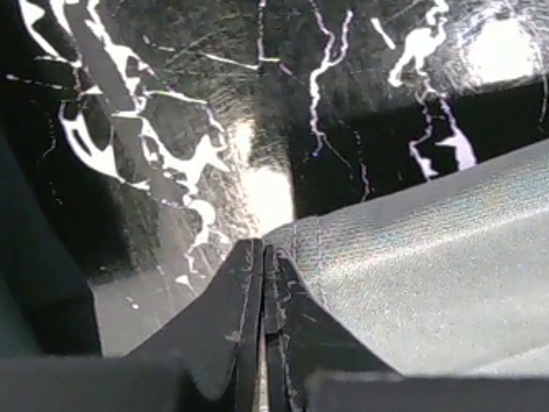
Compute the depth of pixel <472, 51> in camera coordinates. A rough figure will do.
0.20 m
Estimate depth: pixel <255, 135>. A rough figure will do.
0.22 m
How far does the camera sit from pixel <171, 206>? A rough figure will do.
0.23 m
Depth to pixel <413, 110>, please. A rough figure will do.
0.21 m
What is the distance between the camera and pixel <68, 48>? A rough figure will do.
0.21 m
